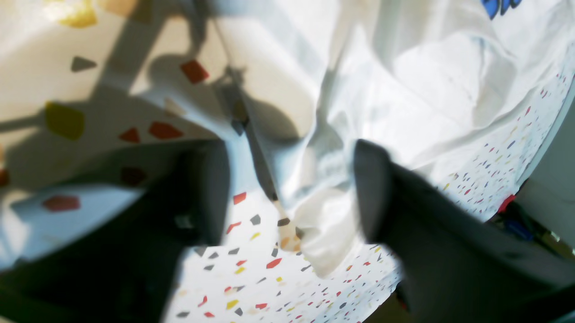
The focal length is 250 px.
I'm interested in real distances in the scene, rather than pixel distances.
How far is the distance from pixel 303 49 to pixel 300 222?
107 millimetres

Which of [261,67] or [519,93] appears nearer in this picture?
[261,67]

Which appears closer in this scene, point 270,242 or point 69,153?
point 69,153

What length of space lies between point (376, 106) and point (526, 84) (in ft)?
0.715

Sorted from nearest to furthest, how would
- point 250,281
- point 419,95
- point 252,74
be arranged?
point 252,74 < point 419,95 < point 250,281

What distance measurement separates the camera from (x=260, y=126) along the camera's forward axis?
11.0 cm

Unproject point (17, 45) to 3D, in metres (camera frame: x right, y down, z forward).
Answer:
(-0.064, -0.028, 0.057)

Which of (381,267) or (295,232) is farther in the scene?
(381,267)

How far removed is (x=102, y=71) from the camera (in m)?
0.069

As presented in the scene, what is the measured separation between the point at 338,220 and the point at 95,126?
158 millimetres

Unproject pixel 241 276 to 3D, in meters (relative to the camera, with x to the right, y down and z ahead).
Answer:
(-0.035, 0.085, 0.184)

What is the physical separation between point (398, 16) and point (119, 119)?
124 millimetres

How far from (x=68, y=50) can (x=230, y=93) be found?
47 millimetres

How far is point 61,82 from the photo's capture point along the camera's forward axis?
0.215 ft

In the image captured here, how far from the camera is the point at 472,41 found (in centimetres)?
14.0

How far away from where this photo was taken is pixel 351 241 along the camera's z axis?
242mm

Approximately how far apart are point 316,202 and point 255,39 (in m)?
0.097

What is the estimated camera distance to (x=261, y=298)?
0.227 metres

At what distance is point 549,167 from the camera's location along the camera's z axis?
18.92 inches

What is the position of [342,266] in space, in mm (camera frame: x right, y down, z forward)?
(63, 121, 283)

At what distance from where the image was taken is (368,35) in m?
0.112

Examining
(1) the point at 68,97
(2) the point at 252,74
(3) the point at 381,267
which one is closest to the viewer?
(1) the point at 68,97

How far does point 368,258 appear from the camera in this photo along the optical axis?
1.035 feet
